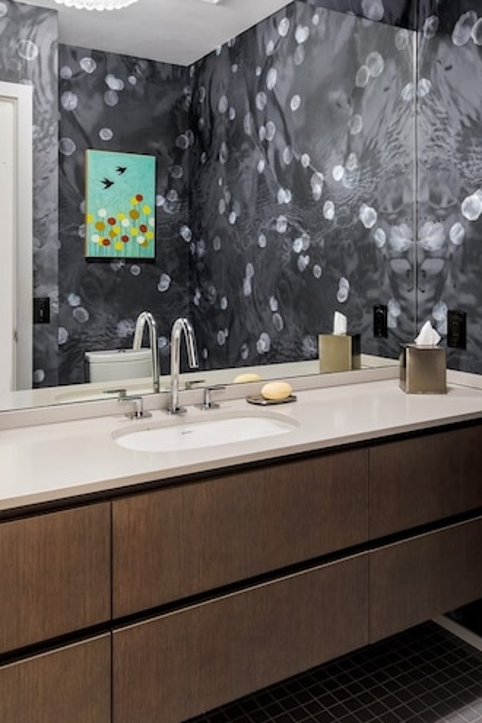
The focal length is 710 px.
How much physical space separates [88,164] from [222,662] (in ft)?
4.08

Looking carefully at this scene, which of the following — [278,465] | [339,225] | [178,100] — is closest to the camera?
[278,465]

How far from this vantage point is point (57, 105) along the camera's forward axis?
1.80m

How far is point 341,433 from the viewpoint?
5.80ft

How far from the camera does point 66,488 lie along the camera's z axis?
4.52 ft

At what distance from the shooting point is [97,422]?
192 cm

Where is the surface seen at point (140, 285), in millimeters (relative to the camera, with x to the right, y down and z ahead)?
(-280, -220, 1996)

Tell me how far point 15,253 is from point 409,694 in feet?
5.55

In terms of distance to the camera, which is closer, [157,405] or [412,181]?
[157,405]

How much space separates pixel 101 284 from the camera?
1931 millimetres

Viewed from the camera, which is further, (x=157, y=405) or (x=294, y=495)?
(x=157, y=405)

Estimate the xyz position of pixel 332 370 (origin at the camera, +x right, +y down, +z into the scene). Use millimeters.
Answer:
(312, 22, 2409)

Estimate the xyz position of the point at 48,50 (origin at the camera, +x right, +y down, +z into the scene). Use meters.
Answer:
(-0.50, -0.81, 1.77)

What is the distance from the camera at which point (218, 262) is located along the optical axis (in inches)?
82.4

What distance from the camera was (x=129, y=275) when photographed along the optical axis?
77.5 inches

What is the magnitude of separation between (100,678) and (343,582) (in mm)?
620

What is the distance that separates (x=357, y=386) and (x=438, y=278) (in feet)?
1.55

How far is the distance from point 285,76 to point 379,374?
1071 mm

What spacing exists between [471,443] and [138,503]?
1.01 meters

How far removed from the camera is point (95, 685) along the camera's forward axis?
1.45 m

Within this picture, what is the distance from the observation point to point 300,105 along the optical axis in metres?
2.22

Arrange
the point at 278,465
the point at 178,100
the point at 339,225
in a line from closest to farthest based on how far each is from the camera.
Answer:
the point at 278,465 → the point at 178,100 → the point at 339,225
